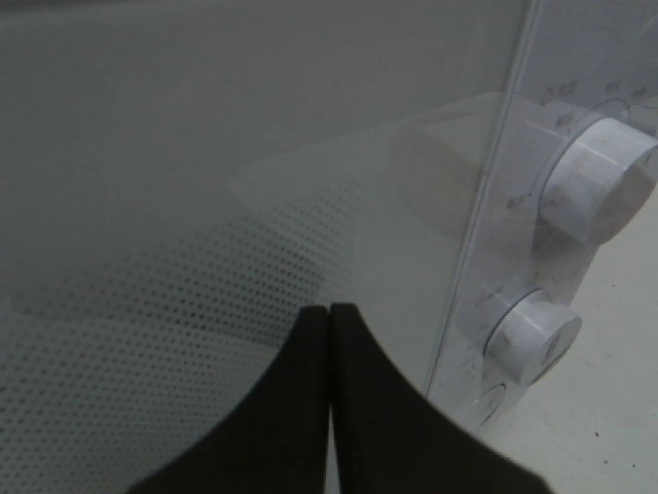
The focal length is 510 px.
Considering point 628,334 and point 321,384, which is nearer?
point 321,384

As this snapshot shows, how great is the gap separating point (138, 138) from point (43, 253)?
0.080 ft

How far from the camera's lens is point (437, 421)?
0.237 feet

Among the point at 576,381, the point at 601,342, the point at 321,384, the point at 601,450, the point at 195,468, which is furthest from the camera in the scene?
the point at 601,342

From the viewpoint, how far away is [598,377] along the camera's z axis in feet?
1.028

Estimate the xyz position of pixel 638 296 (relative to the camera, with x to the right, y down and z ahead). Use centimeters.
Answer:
(22.2, 5.2, 36.5)

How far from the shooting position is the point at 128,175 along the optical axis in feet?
0.285

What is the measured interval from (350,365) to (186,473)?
3.6cm

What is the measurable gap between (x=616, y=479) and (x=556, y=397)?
50 mm

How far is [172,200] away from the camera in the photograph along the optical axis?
94 mm

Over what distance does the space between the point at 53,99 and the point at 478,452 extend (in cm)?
7.6

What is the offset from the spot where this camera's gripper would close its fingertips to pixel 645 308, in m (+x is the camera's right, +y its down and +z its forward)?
(0.222, 0.027, 0.236)

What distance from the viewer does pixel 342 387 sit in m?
0.084

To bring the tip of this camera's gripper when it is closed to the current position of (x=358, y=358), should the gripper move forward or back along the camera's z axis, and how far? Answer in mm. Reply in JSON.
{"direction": "back", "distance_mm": 30}

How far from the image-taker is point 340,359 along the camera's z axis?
0.302ft

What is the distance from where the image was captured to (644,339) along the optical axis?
0.336 metres

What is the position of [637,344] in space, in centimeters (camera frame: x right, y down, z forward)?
(20.2, 7.8, 33.3)

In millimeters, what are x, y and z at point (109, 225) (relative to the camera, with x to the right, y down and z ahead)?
(-38, 0, 89)

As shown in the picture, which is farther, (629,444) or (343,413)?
(629,444)

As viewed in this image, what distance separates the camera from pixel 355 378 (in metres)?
0.085

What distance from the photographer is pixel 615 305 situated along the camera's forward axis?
359 mm

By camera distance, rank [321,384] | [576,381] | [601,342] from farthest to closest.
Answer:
1. [601,342]
2. [576,381]
3. [321,384]

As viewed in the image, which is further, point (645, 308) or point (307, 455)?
point (645, 308)

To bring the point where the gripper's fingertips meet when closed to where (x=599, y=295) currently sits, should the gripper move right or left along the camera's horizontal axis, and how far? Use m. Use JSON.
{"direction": "right", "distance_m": 0.195}

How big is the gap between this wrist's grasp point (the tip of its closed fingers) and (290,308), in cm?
1.6
